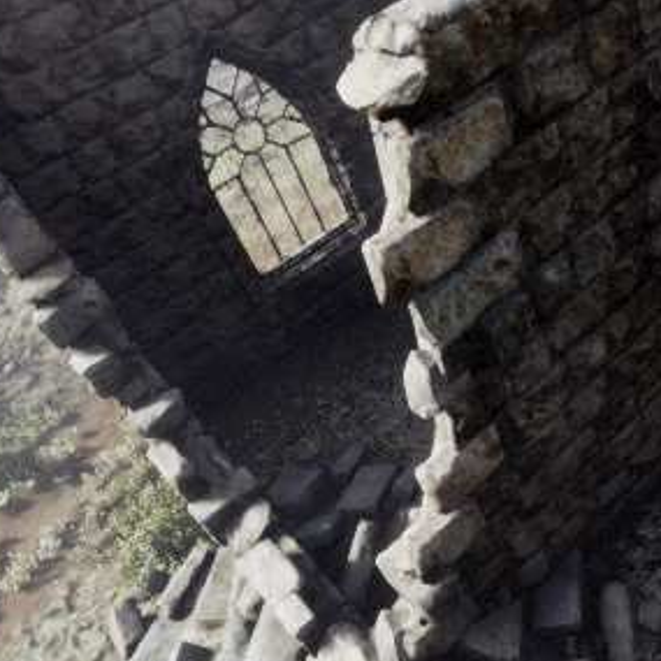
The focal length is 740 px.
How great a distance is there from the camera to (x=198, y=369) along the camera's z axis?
1017 centimetres

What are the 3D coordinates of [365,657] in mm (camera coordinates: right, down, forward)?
(286, 2344, 5397)

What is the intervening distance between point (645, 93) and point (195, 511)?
501 centimetres

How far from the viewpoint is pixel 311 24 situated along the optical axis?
355 inches

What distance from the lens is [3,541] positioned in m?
9.71

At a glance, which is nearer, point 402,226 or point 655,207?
point 402,226

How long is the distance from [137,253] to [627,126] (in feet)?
20.5

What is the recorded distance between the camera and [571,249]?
446cm

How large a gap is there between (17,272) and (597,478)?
511cm

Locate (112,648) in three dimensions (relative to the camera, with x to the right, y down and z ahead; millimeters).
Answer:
(-2012, 3080, 7818)

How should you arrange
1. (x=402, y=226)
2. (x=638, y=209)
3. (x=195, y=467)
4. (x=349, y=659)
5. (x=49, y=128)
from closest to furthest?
1. (x=402, y=226)
2. (x=638, y=209)
3. (x=349, y=659)
4. (x=195, y=467)
5. (x=49, y=128)

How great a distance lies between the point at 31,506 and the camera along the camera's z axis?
10089mm

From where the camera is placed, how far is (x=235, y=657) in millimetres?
6361

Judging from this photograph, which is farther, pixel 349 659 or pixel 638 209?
pixel 349 659

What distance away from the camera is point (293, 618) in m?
5.66

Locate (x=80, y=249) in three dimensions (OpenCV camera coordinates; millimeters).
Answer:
(-2596, -886, 8795)

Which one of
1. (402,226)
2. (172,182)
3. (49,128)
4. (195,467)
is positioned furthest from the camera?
(172,182)

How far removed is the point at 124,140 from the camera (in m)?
8.54

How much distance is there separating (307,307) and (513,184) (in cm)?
682

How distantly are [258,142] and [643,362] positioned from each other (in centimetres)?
1458

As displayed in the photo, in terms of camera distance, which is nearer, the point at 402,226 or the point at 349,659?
the point at 402,226

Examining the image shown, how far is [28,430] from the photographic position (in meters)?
11.3

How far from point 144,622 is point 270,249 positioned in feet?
24.5
